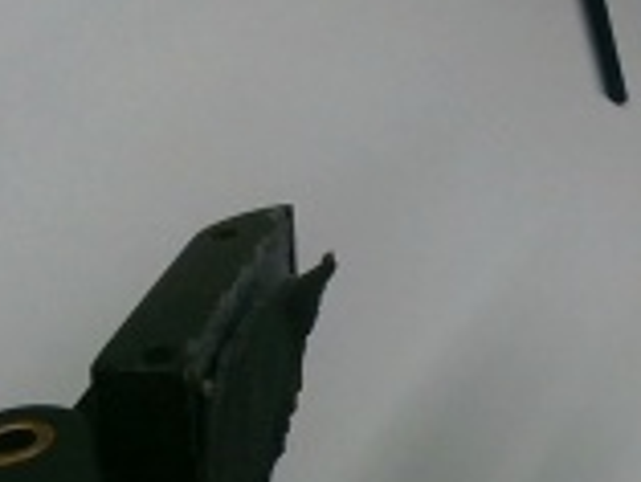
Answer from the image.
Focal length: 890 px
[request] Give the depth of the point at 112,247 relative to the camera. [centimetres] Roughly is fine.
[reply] It's about 21 centimetres away.
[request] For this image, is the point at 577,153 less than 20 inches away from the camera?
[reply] yes
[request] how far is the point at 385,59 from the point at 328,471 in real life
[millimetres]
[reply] Looks like 117 millimetres.
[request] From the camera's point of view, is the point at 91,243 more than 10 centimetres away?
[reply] yes
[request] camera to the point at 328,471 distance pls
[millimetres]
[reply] I'd estimate 183 millimetres.
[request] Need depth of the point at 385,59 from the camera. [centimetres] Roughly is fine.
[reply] Roughly 25 centimetres.
